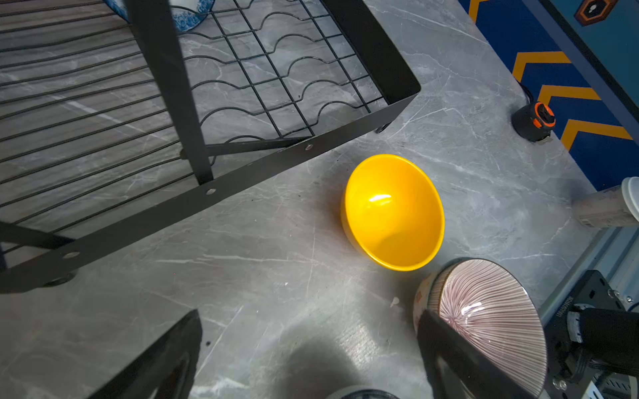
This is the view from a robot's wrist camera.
To approach the dish rack at pixel (138, 143), should a gripper at the image's centre head right or left in the picture?
Left

After spinning the image a full circle, would the dish rack at pixel (138, 143) lie right or left of centre?
Left

